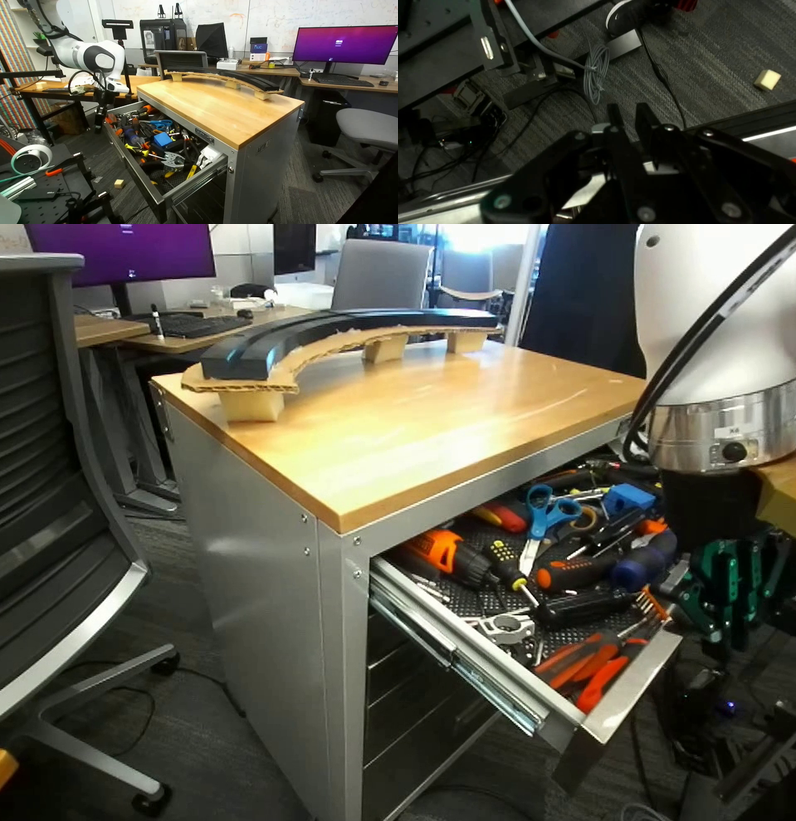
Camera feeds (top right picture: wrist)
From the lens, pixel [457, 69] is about 315mm away.
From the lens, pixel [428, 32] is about 296mm away.
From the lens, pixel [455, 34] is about 306mm away.
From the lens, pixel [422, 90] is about 330mm away.
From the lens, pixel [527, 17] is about 286mm away.
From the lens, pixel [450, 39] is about 309mm away.
